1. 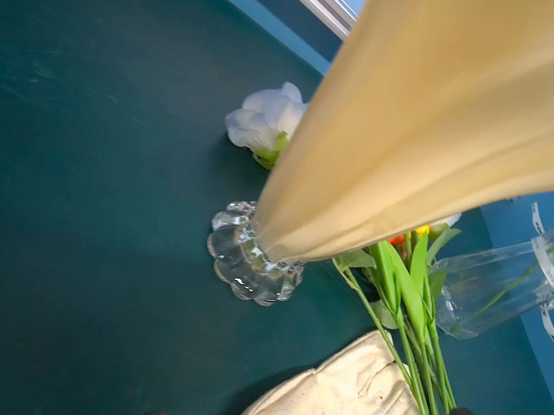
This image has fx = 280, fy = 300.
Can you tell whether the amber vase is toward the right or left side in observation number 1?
Right.
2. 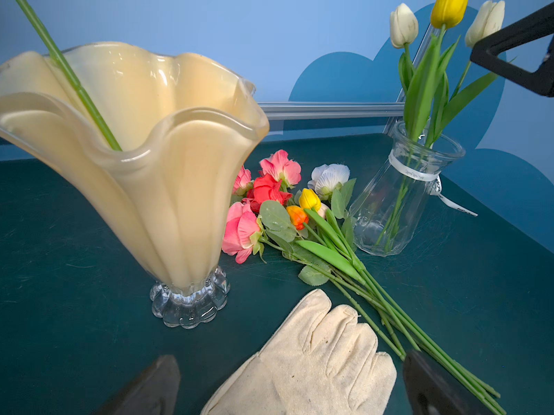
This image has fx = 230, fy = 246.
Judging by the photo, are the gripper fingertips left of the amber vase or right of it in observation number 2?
Right.
